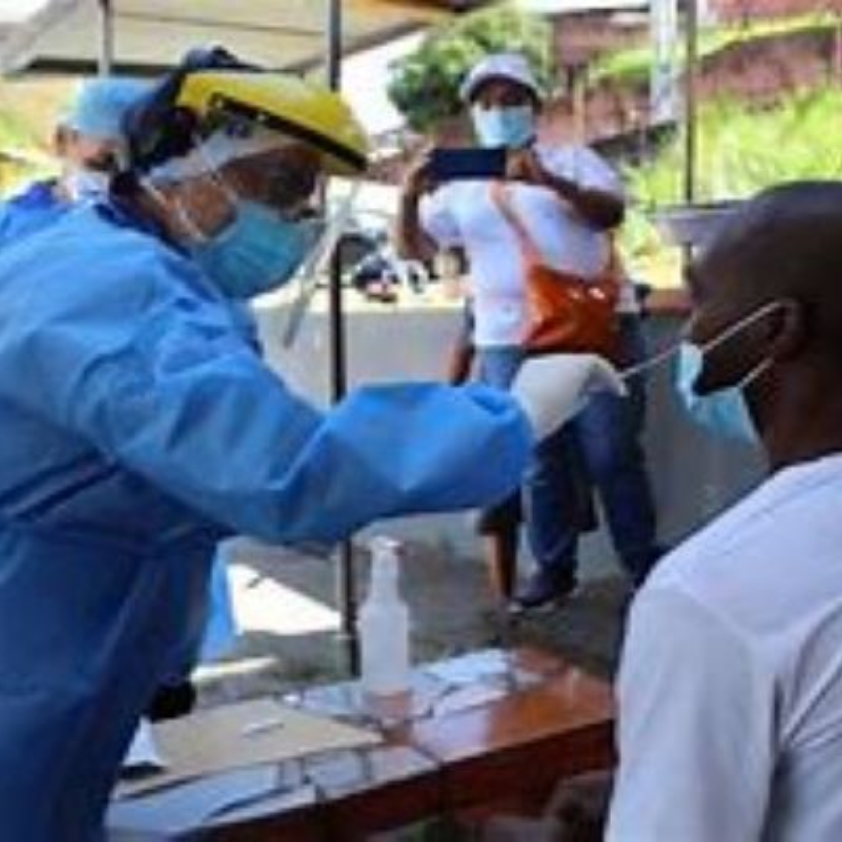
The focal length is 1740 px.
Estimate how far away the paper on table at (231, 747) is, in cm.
253.1
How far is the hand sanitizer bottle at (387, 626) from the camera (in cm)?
274.0
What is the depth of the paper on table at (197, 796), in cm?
227.1
